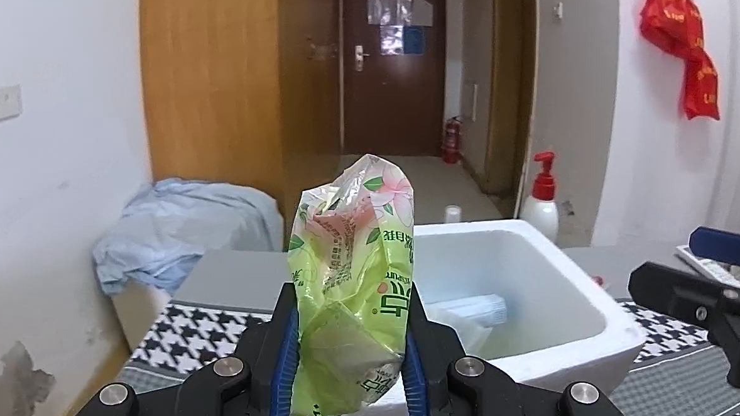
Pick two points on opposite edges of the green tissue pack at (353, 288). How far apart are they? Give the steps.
Actual size ~ 3.3 cm
Endpoints: (295, 288), (411, 289)
Size in the image = sqrt((411 - 295)**2 + (289 - 288)**2) = 116 px
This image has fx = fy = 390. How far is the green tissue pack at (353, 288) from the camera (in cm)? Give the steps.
Depth = focal length * actual size / size in the image = 390 * 3.3 / 116 = 11.1 cm
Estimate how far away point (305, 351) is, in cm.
10.0
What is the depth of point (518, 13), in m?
2.393
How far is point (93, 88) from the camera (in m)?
1.074
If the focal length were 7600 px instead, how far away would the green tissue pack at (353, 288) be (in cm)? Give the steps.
Depth = focal length * actual size / size in the image = 7600 * 3.3 / 116 = 216.2 cm
